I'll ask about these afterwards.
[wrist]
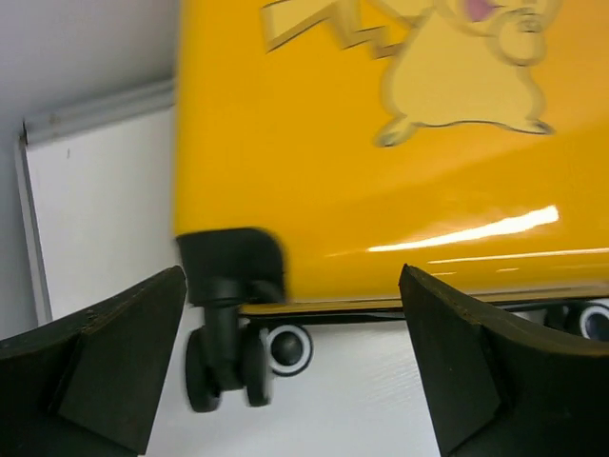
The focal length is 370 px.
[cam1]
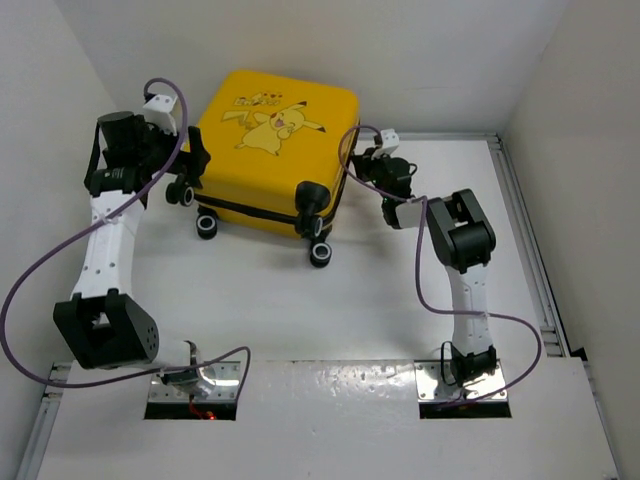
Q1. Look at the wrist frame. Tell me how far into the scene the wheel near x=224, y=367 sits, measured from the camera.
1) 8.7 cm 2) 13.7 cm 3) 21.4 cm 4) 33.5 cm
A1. 3

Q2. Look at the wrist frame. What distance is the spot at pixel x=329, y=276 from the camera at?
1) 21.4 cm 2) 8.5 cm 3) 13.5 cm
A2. 1

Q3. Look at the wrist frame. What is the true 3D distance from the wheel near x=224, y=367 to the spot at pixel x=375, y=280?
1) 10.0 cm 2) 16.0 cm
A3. 1

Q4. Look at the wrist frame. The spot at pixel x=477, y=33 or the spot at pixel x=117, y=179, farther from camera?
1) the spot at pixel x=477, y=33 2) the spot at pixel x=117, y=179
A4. 2

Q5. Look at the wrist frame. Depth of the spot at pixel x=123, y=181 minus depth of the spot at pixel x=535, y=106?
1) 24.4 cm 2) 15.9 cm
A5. 1

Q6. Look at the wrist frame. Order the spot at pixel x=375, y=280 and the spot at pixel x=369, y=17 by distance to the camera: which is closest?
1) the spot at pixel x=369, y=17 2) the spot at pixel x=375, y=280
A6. 2

